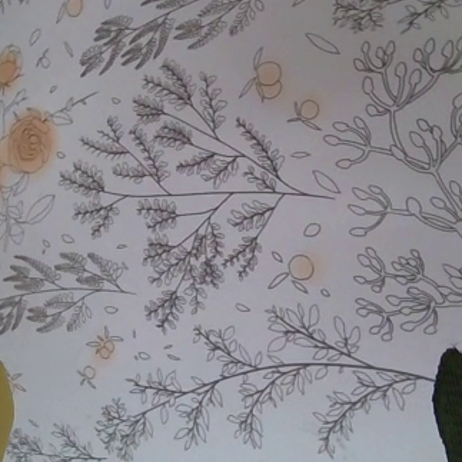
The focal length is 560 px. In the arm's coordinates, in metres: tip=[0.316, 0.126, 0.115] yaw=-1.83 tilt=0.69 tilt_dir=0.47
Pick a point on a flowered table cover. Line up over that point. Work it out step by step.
Flowered table cover: pixel (205, 125)
Going straight down, the gripper lands at: (375, 289)
Offset right in the image ≈ -0.062 m
Offset up in the image ≈ 0.058 m
Image right, in the arm's axes = (cos(yaw), sin(yaw)) = (cos(-1.83), sin(-1.83)) = (-0.256, -0.967)
Image up, in the arm's axes = (-sin(yaw), cos(yaw)) = (0.967, -0.256)
Move = offset right * image right + offset up * image up = -0.062 * (-0.256, -0.967) + 0.058 * (0.967, -0.256) = (0.072, 0.045) m
Target = tip + move = (0.316, 0.126) + (0.072, 0.045) = (0.388, 0.171) m
Length of the move = sqrt(0.072^2 + 0.045^2) = 0.085 m
Lined up already (within 0.02 m)? 0.085 >= 0.02, so no
